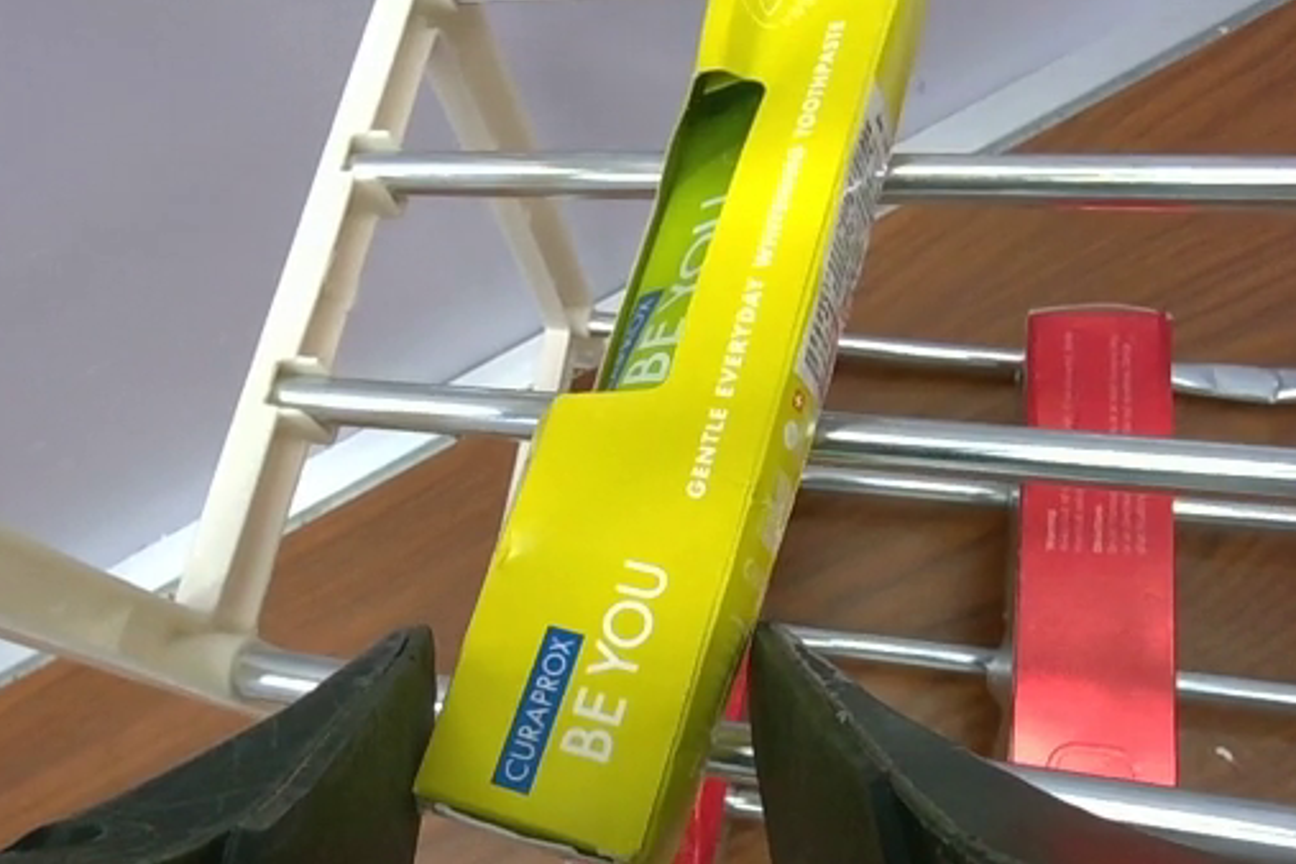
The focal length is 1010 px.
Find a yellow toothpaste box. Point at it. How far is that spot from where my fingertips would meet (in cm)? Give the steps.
Where the fingertips would meet: pixel (588, 648), depth ≈ 14.9 cm
Yellow toothpaste box: pixel (660, 484), depth ≈ 14.6 cm
Ahead = object depth - fingertip depth = 14.6 - 14.9 = -0.3 cm
Right of the fingertips ≈ 1.0 cm
Down from the fingertips ≈ -2.4 cm
Straight-line distance = √(ahead² + right² + down²) = √((-0.3)² + 1.0² + (-2.4)²) = 2.6 cm
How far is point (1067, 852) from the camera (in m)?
0.067
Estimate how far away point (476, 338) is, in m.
0.415
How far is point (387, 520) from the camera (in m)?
0.409
